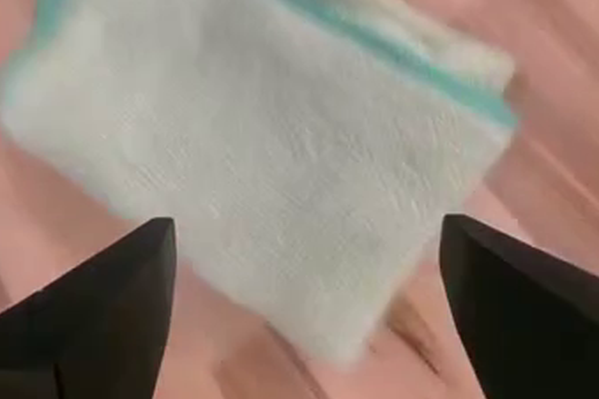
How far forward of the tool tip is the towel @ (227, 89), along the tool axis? about 0.12 meters
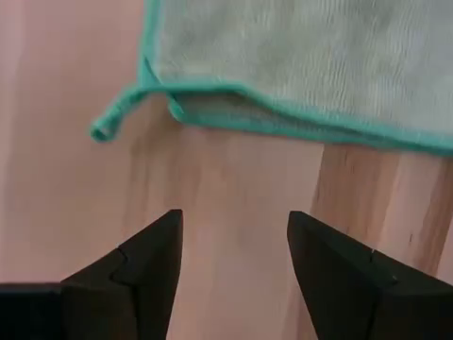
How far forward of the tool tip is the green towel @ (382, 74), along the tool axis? about 0.05 meters
